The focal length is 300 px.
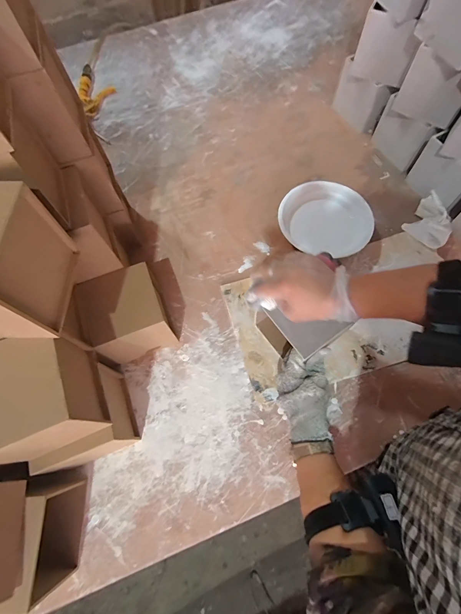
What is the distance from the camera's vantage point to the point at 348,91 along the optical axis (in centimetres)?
69.1

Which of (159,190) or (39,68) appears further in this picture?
(159,190)

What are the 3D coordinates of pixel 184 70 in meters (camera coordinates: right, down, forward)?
(-0.128, -0.654, 0.827)

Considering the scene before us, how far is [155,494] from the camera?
1.496 ft

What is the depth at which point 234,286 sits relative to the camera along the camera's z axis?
23.02 inches

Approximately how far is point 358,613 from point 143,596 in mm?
1103

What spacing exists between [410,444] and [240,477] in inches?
9.87

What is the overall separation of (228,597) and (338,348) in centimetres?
105.1

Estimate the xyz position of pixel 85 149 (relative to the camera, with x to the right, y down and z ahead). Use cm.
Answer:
(-20.0, -21.8, 41.3)

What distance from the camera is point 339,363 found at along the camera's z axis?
0.520 meters

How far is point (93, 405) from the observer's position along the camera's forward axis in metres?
0.358

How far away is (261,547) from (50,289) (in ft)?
3.773

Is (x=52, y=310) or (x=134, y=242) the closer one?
(x=52, y=310)

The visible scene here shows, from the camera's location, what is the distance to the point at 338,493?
1.110ft

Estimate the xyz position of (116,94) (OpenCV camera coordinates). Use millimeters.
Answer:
(-306, -570, 800)

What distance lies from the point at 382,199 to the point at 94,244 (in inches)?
23.18

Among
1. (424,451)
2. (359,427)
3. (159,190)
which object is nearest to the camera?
(424,451)

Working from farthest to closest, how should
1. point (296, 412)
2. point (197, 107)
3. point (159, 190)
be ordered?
point (197, 107) > point (159, 190) > point (296, 412)

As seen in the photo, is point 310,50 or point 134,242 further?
point 310,50

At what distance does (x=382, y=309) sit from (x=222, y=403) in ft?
0.965

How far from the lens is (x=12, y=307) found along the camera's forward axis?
0.256 metres

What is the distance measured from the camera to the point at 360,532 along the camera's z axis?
303 mm

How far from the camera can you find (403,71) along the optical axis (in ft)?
1.958
